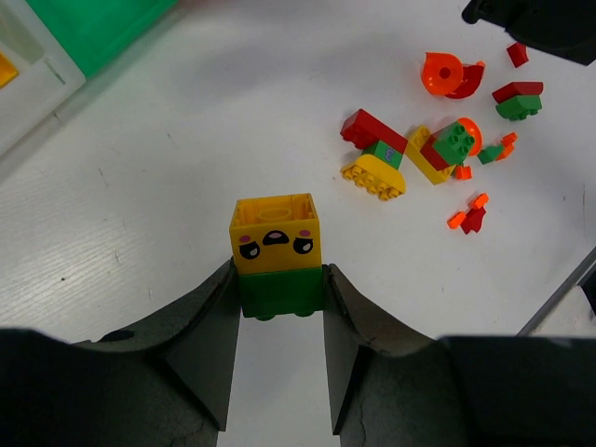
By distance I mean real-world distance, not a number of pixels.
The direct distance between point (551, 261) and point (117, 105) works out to 21.9 inches.
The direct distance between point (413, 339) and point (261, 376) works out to 10.9 inches.
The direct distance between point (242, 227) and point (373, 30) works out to 15.7 inches.
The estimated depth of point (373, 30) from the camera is 16.9 inches.
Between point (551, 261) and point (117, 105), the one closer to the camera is point (117, 105).
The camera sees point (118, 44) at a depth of 11.2 inches.
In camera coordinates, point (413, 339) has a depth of 2.9 inches.
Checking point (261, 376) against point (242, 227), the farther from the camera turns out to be point (261, 376).
